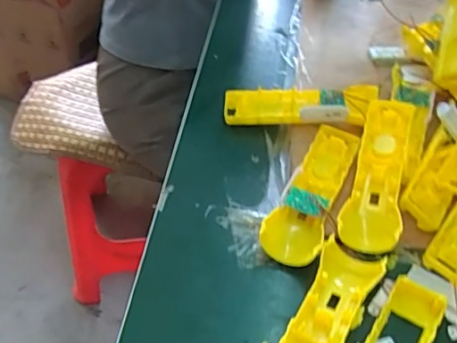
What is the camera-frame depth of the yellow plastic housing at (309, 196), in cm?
47.8
